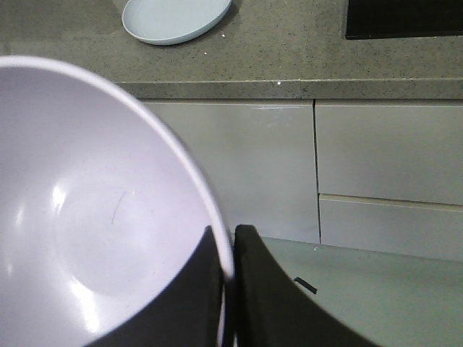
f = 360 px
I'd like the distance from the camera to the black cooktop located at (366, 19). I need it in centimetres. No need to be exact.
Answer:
57
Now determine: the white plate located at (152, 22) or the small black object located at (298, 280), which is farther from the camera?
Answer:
small black object
